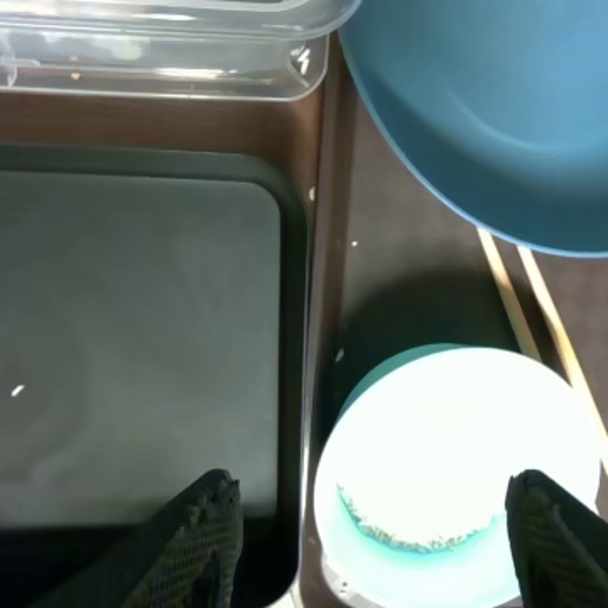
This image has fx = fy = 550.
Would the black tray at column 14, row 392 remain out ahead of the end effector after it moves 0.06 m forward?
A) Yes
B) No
A) Yes
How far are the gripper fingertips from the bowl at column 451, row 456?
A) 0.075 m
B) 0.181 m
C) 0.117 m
B) 0.181 m
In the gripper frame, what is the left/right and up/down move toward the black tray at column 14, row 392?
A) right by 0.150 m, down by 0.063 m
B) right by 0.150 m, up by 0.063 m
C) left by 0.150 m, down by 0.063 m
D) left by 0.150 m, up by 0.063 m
C) left by 0.150 m, down by 0.063 m
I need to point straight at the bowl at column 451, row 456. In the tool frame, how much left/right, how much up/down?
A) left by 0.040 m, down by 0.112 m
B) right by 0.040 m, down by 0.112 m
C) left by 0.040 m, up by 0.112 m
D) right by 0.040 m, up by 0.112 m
B) right by 0.040 m, down by 0.112 m
